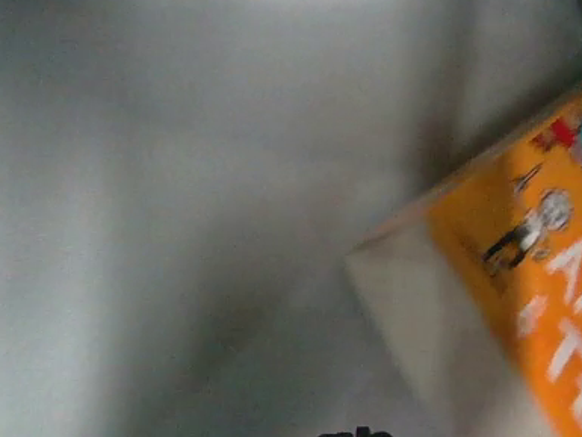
**Question:** Which is at a greater distance from the camera, point <230, 147> or point <35, 425>?
**Answer:** point <230, 147>

**Question:** Which is at a greater distance from the camera, point <348, 265> or point <0, 141>?
**Answer:** point <348, 265>

**Question:** Tell me how far it is between point <230, 147> and point <35, 425>. I need it in mm. No need to be exact. Just the number.
**Answer:** 63

**Question:** Need depth of point <105, 389> from the camera. I need it in mm. No need to be exact. Just the number.
**Answer:** 108

**Question:** Estimate the camera's range to point <213, 372>. I need it in mm. No need to be exact. Just the number.
**Answer:** 118

**Question:** Is point <229, 115> more distant from the camera than 300 millimeters? (Y/N)
**Answer:** N

**Question:** Roughly how far is point <348, 265> from point <213, 372> in the actual scene, in mm? No need to be exact. Just the number.
**Answer:** 40

